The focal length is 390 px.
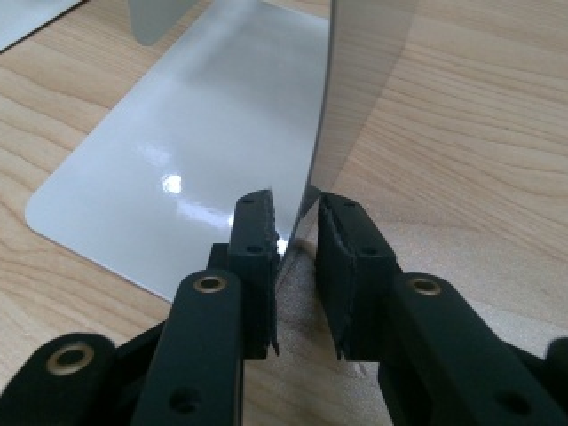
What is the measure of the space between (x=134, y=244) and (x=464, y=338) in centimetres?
9.3

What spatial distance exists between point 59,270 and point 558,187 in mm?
158

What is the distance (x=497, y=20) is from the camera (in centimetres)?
17.4

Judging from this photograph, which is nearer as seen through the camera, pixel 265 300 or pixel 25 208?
pixel 265 300

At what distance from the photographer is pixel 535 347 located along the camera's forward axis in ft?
0.337

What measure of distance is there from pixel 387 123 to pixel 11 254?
13.2 centimetres

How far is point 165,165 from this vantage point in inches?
5.13

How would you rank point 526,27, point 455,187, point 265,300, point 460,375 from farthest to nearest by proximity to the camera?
point 526,27
point 455,187
point 265,300
point 460,375

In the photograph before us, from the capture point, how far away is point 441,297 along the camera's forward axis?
6.7cm

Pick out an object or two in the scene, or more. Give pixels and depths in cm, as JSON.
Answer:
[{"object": "shiny base plate", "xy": [181, 134], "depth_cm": 13.8}]

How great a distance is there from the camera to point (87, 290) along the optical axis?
0.354 feet

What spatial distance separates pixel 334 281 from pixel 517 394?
0.130ft

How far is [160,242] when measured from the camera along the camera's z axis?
0.380 ft

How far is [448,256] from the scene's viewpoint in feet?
0.379

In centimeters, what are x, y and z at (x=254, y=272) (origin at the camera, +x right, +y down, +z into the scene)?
(-0.6, 1.1, 7.3)

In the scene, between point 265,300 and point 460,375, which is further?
point 265,300

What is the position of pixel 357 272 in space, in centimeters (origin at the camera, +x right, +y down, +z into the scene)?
(1.3, 1.1, 7.2)

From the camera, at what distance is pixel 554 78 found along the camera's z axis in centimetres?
15.5
